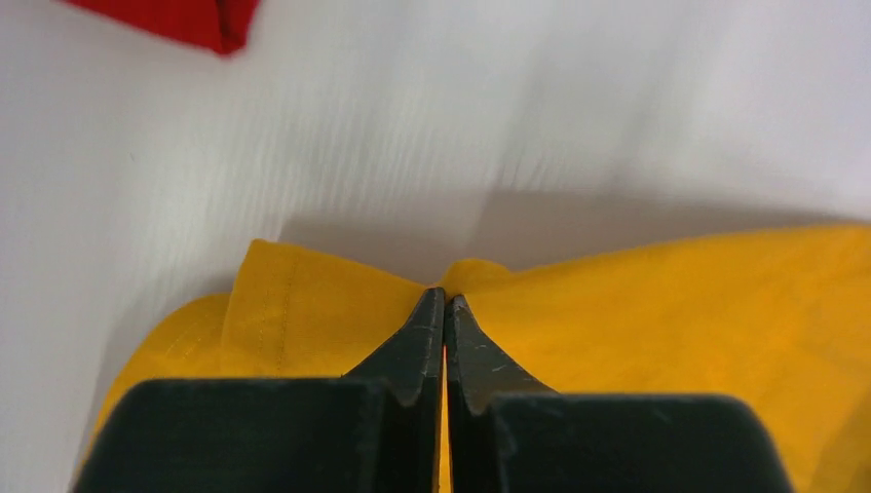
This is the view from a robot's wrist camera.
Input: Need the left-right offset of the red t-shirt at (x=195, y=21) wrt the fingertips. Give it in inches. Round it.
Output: 3 left
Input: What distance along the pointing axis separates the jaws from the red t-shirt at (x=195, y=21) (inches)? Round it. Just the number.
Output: 3
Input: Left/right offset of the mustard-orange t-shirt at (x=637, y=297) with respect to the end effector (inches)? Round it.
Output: 4 right
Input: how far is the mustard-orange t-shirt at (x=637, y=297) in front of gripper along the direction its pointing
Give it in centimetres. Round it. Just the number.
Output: 4
